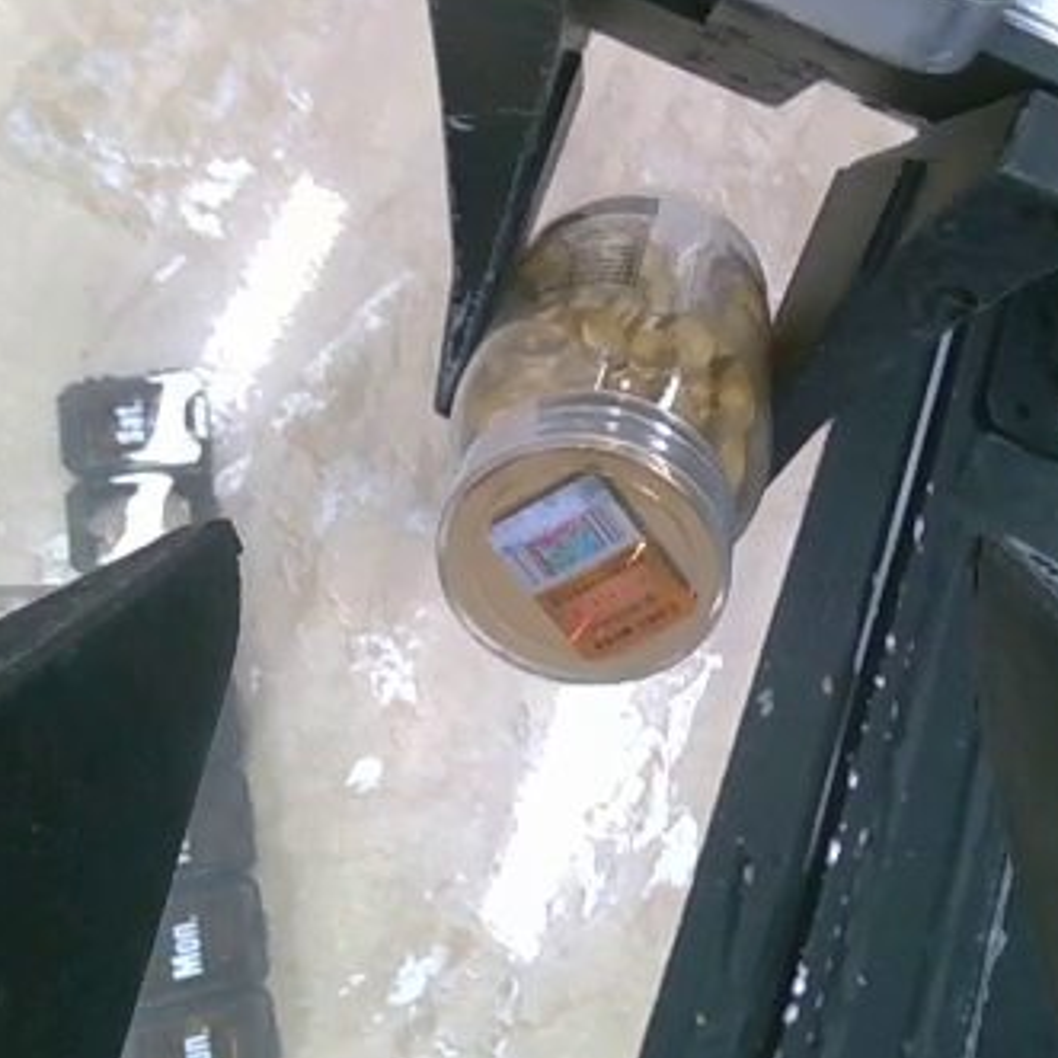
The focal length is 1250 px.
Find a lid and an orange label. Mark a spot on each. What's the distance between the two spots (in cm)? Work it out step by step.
Lid: pixel (592, 509), depth ≈ 16.3 cm
Orange label: pixel (628, 599), depth ≈ 16.7 cm
Gap across the image ≈ 1.3 cm
Depth gap = 16.7 - 16.3 = 0.4 cm
Distance = √(gap across the image² + depth gap²) = √(1.3² + 0.4²) = 1.4 cm
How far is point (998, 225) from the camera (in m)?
0.168
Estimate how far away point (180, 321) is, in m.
0.392
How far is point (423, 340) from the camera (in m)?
0.414
